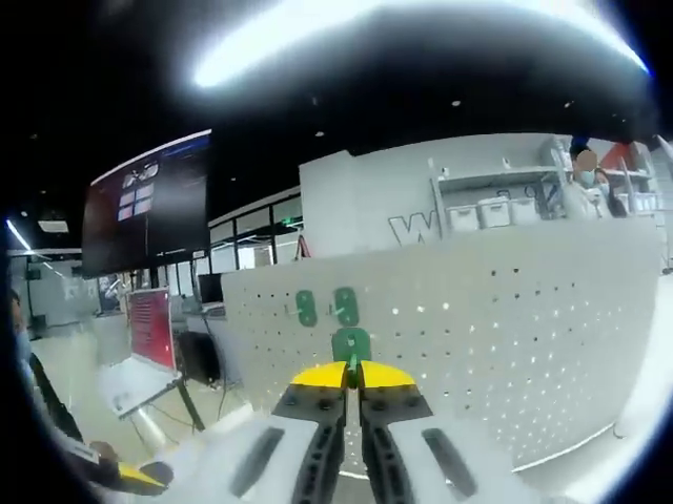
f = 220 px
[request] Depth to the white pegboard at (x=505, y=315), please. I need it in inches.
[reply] 7 inches
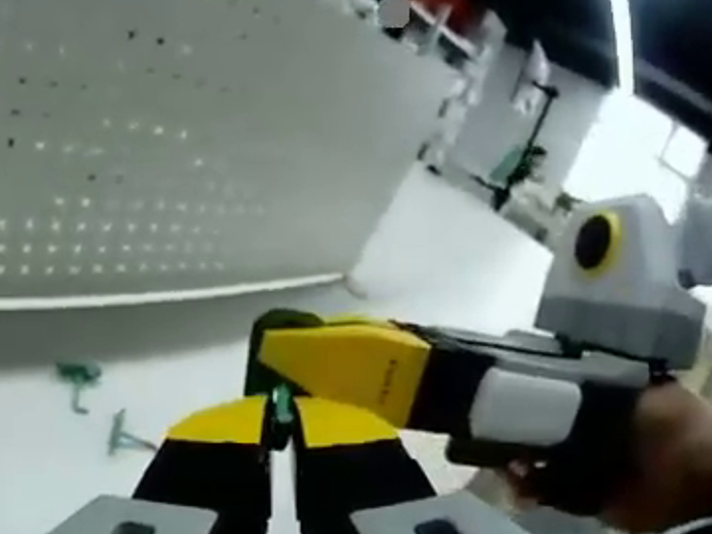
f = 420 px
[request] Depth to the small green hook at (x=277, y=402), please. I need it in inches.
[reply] 5 inches
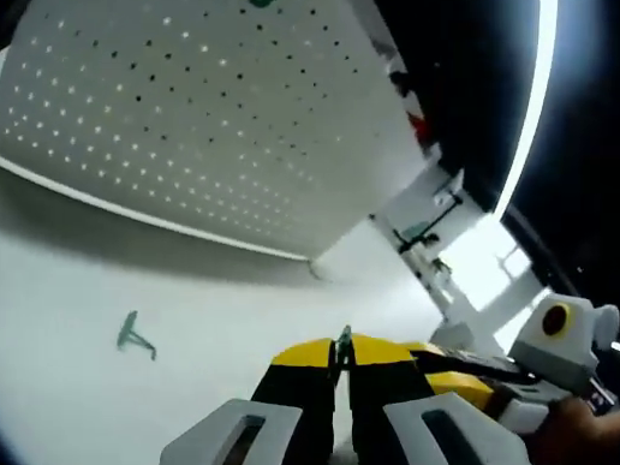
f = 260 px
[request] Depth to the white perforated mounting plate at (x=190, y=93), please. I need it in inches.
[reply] 8 inches
